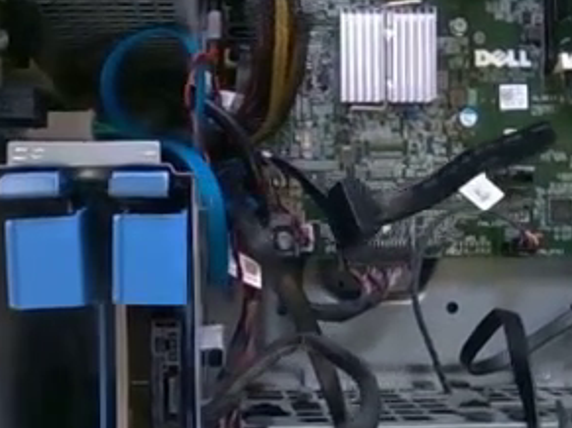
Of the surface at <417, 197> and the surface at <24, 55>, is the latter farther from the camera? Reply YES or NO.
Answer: NO.
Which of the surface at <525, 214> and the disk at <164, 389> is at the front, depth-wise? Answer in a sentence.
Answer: From the camera's viewpoint, the closer of the surface at <525, 214> and the disk at <164, 389> is the disk at <164, 389>.
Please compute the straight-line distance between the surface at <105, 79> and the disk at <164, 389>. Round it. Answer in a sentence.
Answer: Going straight from the surface at <105, 79> to the disk at <164, 389> covers 12cm.
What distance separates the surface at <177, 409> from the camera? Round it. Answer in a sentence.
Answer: From the viewpoint of this photo, the surface at <177, 409> is 23cm away.
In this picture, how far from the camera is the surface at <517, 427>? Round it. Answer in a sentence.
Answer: The image puts the surface at <517, 427> at a depth of 28cm.
